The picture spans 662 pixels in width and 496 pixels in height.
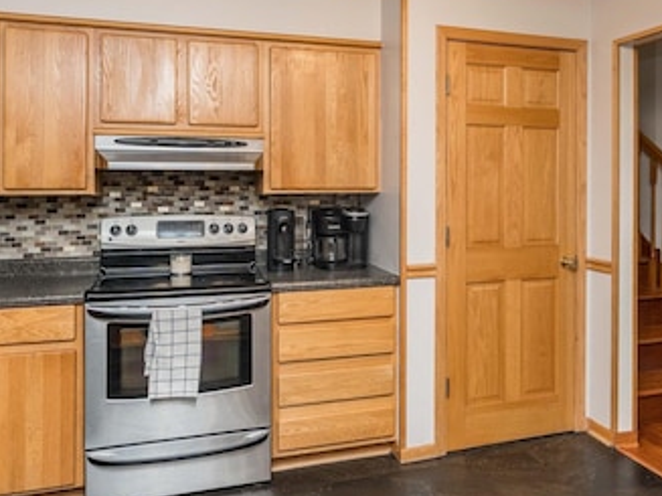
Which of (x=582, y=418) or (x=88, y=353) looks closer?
(x=88, y=353)

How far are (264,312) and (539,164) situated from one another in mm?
1631

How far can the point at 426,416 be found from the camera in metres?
3.19

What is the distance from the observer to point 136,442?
285cm

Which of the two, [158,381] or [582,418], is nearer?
[158,381]

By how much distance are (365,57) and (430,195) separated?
85 centimetres

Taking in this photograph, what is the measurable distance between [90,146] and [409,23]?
165 centimetres

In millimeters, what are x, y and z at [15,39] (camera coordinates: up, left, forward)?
(965, 1436, 2890)

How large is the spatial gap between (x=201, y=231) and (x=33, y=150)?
33.1 inches

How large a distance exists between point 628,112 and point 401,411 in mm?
1941

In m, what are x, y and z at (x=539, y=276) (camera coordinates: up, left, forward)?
(-0.15, -1.13, 3.30)

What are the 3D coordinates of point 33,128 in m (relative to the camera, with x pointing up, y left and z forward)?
(0.56, 1.36, 2.95)

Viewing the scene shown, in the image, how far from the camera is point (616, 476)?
115 inches

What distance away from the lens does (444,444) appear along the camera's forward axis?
3225 millimetres

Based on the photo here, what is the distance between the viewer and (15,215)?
321 centimetres

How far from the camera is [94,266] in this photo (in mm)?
3308

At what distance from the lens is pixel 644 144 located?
4217 millimetres

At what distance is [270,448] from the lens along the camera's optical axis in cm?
301

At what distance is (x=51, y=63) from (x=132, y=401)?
1.58m

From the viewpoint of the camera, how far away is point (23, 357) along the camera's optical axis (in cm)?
273

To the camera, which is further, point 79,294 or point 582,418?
point 582,418
